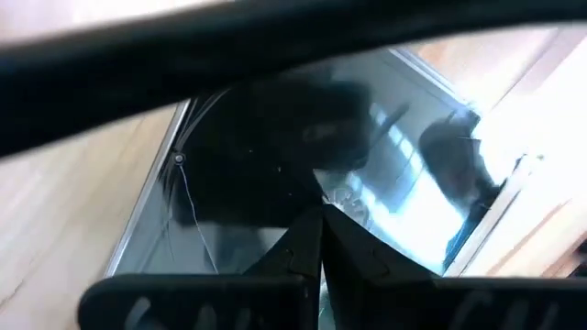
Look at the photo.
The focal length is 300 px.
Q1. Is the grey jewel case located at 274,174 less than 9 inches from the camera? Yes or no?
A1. Yes

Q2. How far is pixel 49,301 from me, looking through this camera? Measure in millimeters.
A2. About 101 millimeters

